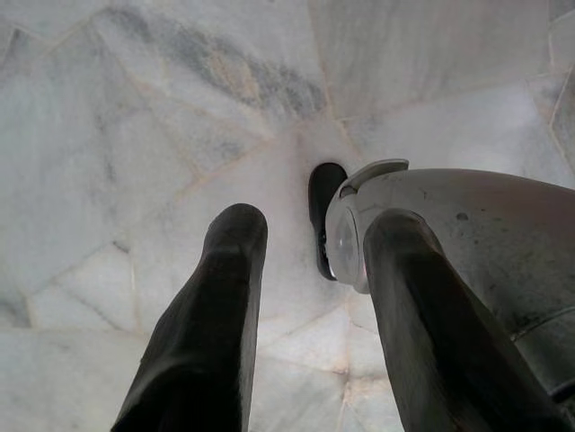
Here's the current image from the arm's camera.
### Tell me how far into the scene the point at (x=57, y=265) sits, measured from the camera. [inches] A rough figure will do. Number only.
25

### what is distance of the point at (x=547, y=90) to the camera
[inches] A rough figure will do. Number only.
24

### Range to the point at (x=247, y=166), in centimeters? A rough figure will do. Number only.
62

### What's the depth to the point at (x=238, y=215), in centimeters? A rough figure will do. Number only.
10

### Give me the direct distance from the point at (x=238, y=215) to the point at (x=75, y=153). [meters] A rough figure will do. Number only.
0.64

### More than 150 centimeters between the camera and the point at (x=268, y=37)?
no

